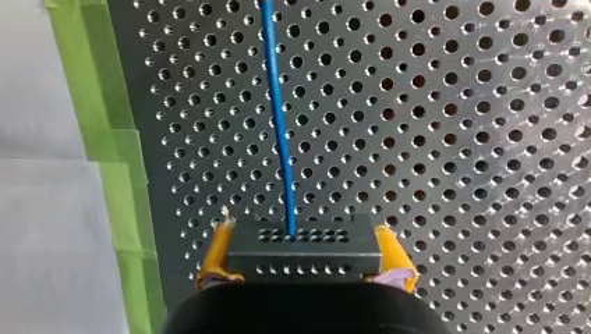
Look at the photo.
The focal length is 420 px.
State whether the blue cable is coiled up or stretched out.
Stretched out, nearly straight
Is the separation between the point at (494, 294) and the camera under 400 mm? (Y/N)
Y.
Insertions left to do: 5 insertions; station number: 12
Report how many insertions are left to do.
There are 5 insertions left to do.
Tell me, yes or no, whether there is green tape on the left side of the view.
Yes, there is green tape on the left side.
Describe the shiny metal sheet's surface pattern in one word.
Perforated
